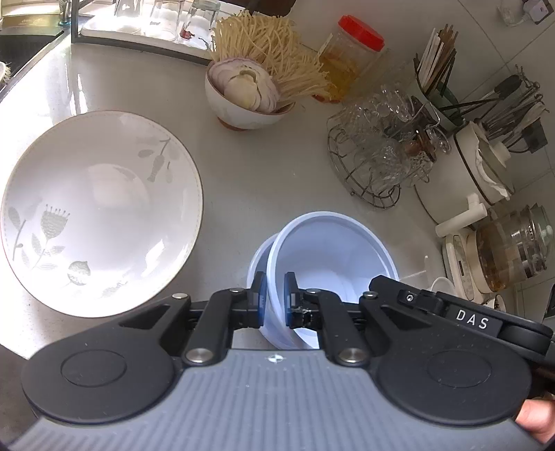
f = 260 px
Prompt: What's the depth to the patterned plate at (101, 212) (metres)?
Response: 0.192 m

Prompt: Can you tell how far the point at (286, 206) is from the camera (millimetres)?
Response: 314 mm

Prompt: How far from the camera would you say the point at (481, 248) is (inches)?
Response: 16.3 in

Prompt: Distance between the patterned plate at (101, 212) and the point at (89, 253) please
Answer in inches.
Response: 1.5 in

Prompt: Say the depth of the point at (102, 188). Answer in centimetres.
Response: 19.8 cm

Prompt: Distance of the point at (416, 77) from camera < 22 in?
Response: yes

